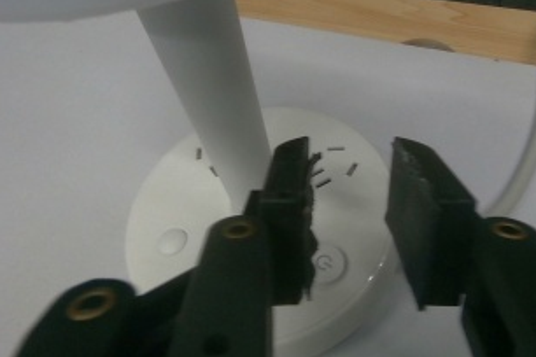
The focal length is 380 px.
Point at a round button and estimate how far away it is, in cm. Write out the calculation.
Pixel: (330, 259)
Opposite edges: (329, 244), (329, 282)
Size in pixels = 282 − 244 = 38 px
Actual size ≈ 1.4 cm
Depth = focal length × actual size ÷ size in pixels = 380 × 1.4 ÷ 38 = 14.0 cm
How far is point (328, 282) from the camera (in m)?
0.137
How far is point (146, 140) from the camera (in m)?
0.231
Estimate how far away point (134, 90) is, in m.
0.264
